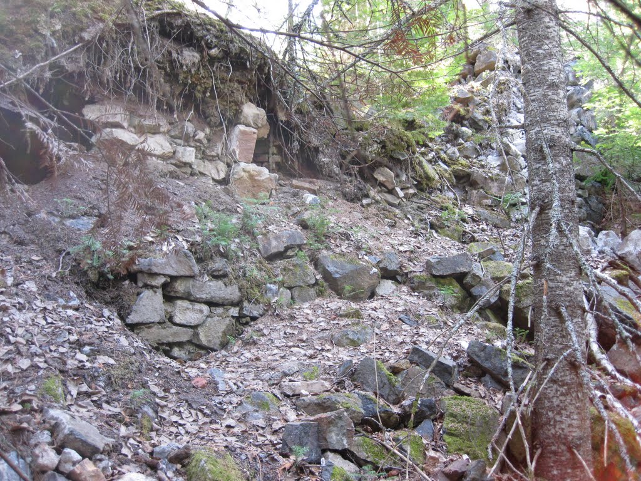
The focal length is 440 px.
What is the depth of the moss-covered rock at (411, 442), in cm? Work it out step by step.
Endpoints: (396, 431), (424, 461)
True size ≈ 35.0 cm
Size in the image = √((424 - 396)² + (461 - 431)²) = 41 px
Distance from the camera = focal length · true size / size in the image = 440 · 35.0 / 41 = 375.6 cm
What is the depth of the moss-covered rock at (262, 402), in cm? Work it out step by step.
Endpoints: (246, 399), (279, 406)
True size ≈ 32.4 cm
Size in the image = √((279 - 246)² + (406 - 399)²) = 34 px
Distance from the camera = focal length · true size / size in the image = 440 · 32.4 / 34 = 419.3 cm
